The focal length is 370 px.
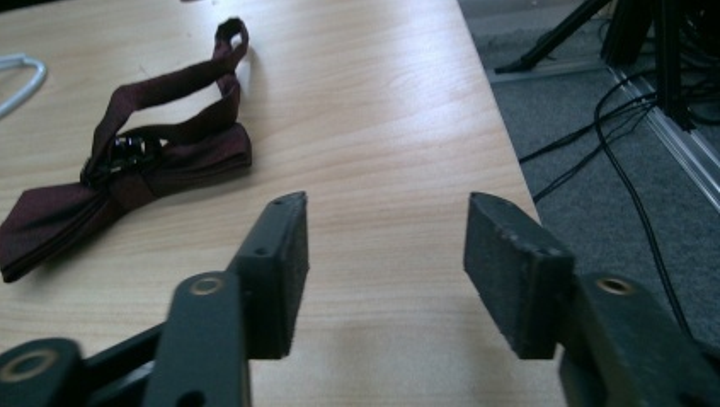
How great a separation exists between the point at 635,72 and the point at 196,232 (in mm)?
1282

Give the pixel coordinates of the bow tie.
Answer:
(126,177)

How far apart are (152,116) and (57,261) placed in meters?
0.110

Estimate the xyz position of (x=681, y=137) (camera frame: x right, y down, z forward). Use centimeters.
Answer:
(78.3, -16.2, 89.6)

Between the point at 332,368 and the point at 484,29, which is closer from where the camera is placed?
the point at 332,368

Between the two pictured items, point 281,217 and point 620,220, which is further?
point 620,220

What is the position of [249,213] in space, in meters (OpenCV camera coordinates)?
(-0.050, 0.005, 0.168)

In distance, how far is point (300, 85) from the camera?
229mm

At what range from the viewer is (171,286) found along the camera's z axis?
5.95 inches

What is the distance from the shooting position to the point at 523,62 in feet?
3.700

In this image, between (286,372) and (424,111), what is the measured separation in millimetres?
137

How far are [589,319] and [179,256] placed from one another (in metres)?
0.153

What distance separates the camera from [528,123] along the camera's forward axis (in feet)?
3.346

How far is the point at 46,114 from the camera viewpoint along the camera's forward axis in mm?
272

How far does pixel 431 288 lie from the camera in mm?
130

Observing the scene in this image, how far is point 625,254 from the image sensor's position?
74.8cm

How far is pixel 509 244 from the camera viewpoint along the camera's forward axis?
7.7 centimetres

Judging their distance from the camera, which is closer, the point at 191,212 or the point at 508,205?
the point at 508,205
